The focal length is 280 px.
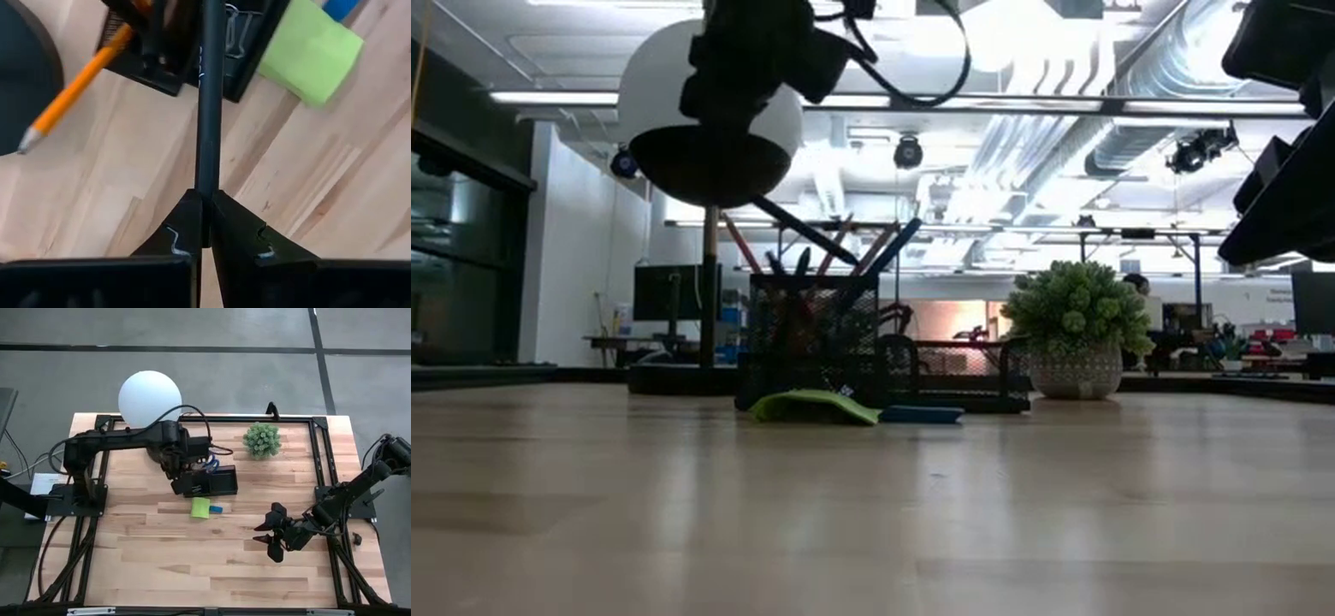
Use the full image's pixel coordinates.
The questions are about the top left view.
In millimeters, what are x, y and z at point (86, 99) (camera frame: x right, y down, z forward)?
(-115, -52, 260)

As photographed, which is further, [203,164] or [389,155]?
[389,155]

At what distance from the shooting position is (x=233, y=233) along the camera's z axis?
0.234 feet

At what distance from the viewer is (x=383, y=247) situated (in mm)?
343

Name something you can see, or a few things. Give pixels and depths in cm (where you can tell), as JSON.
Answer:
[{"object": "wire binder clip", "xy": [234, 30]}, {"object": "slim dark pen", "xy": [208, 95], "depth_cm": 10.2}, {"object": "orange pencil", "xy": [74, 89], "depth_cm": 13.3}]

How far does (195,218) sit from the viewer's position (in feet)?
0.255

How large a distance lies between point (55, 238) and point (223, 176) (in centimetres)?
21.8

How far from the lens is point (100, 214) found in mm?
312

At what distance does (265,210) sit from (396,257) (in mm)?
179

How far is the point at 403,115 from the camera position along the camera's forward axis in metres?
0.279

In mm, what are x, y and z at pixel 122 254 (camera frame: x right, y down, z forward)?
(-103, 125, 336)

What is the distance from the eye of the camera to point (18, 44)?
215 millimetres

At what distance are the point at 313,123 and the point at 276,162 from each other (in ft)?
0.175

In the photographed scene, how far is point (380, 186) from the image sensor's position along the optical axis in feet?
1.018

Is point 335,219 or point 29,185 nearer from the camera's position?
point 29,185

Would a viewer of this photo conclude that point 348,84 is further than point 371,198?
No

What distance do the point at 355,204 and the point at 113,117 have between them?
278 mm

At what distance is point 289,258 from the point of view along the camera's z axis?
5.9cm
